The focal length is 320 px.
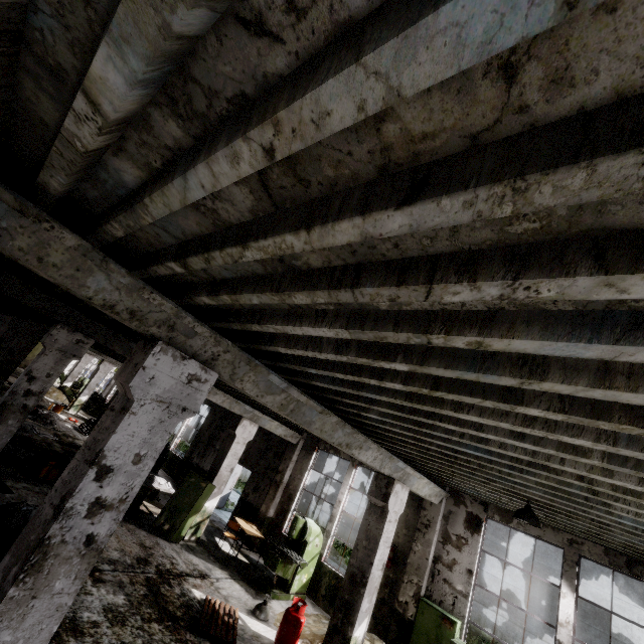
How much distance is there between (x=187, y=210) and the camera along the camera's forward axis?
238 cm

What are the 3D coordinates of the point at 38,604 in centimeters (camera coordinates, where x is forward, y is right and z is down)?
(276, -243, 242)

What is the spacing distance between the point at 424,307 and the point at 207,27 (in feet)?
5.96

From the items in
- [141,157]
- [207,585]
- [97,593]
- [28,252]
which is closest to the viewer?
[141,157]

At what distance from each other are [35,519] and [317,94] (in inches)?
168

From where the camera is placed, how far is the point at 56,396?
24.7 metres

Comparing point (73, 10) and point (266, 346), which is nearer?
point (73, 10)

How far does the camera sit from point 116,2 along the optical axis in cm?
126

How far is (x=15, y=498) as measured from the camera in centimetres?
774

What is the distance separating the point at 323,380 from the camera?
4.63 metres

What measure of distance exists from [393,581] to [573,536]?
468 centimetres

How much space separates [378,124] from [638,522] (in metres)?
6.09

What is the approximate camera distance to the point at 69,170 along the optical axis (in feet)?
7.32

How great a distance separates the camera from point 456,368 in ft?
8.13

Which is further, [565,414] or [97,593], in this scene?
[97,593]

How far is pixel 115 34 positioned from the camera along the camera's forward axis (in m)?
1.20

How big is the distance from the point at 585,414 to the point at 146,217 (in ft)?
11.4

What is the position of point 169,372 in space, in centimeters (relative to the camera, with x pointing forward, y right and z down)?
(351, -166, 55)

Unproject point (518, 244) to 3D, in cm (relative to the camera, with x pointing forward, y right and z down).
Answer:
(147, 90, -36)

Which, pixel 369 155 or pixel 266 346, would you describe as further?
pixel 266 346

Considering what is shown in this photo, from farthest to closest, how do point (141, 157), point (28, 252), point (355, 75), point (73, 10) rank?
1. point (28, 252)
2. point (141, 157)
3. point (73, 10)
4. point (355, 75)

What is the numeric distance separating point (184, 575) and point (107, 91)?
9.98 meters

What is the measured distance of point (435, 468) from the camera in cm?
755
